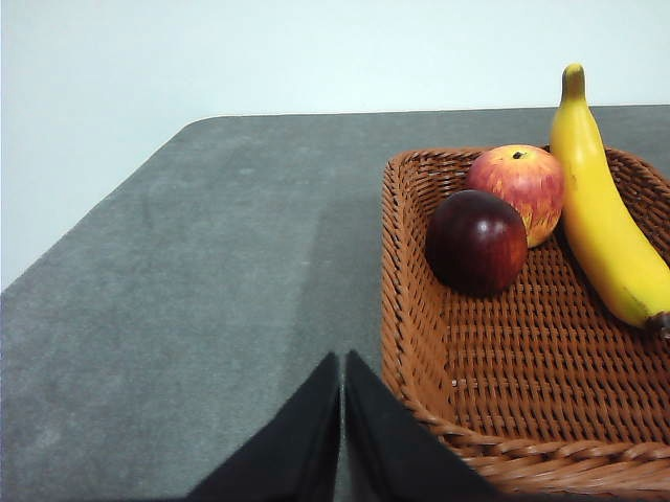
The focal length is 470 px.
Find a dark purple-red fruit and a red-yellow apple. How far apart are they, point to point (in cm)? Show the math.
Dark purple-red fruit: at (475, 234), depth ~ 28.6 cm
Red-yellow apple: at (519, 173), depth ~ 32.1 cm
Gap across the image ~ 5.8 cm
Depth gap = 32.1 - 28.6 = 3.5 cm
Distance = sqrt(gap across the image**2 + depth gap**2) = sqrt(5.8**2 + 3.5**2) = 6.8 cm
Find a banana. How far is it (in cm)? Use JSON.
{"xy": [629, 274], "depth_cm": 27.3}
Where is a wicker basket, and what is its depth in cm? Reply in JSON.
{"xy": [548, 392], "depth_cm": 24.8}
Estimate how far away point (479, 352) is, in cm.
27.3
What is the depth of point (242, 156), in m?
0.58
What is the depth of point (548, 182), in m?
0.32
